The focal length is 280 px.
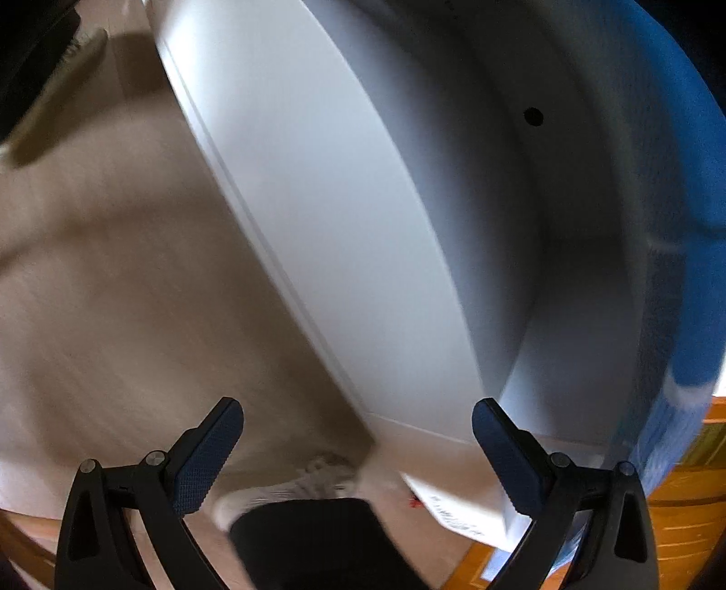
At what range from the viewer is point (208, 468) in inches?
2.88

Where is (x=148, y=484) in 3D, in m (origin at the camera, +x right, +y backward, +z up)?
(-0.056, -0.048, -0.046)

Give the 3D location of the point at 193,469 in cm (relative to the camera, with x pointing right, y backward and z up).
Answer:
(-5.0, -6.5, -4.7)

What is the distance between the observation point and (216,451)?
0.081m

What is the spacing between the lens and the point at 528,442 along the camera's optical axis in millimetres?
72

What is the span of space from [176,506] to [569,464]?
0.115 meters

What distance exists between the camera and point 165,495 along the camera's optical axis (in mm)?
47

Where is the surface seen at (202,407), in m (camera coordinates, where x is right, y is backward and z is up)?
(-0.189, -0.291, -0.115)

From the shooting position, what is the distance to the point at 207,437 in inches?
3.04

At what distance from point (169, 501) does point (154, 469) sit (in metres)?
0.014

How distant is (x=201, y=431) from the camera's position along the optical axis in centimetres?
7.8

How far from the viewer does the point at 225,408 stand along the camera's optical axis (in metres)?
0.094

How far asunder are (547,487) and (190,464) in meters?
0.104

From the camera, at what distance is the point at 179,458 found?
0.207 feet

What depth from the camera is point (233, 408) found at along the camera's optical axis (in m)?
0.098
